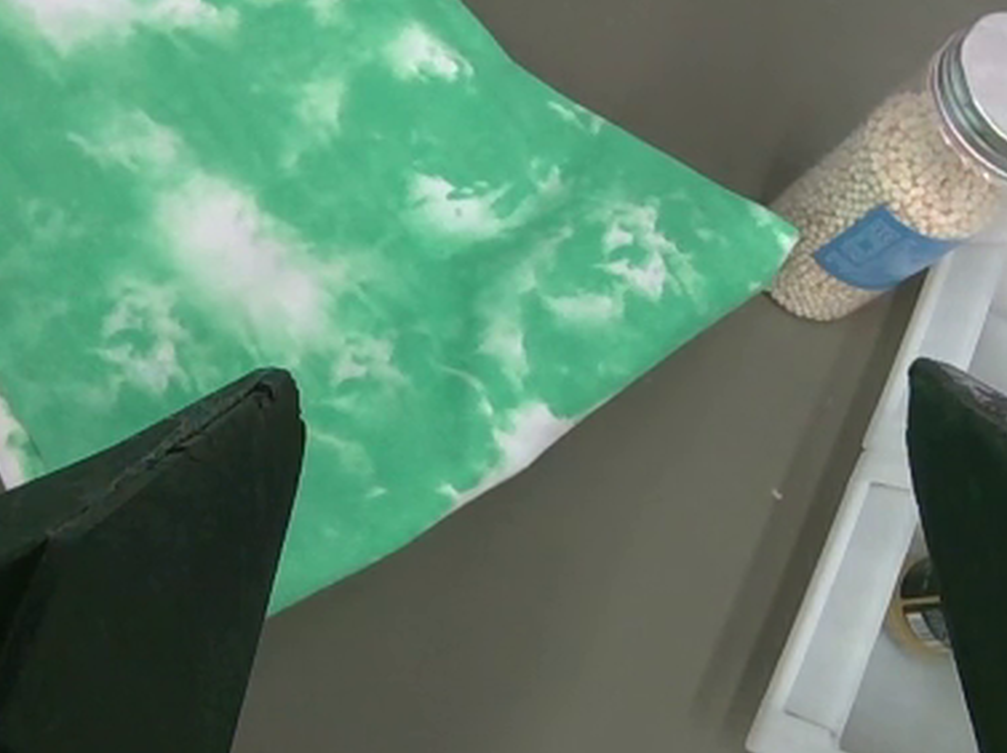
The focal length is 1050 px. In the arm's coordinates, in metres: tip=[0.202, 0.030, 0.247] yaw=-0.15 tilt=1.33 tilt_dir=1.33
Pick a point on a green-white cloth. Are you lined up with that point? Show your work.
Green-white cloth: at (172, 121)
Where the gripper would land if lowered straight down: (369, 593)
Gap right in the image ≈ -0.086 m
Gap up in the image ≈ 0.148 m
Image right, in the arm's axes = (cos(yaw), sin(yaw)) = (cos(-0.15), sin(-0.15)) = (0.989, -0.149)
Image up, in the arm's axes = (-sin(yaw), cos(yaw)) = (0.149, 0.989)
Move = gap right × image right + gap up × image up = -0.086 × (0.989, -0.149) + 0.148 × (0.149, 0.989) = (-0.063, 0.159) m
Target = tip + move = (0.202, 0.030) + (-0.063, 0.159) = (0.139, 0.189) m
Distance to move = √((-0.063)² + 0.159²) = 0.171 m
Lined up (within 0.02 m)? 0.171 ≥ 0.02, so no
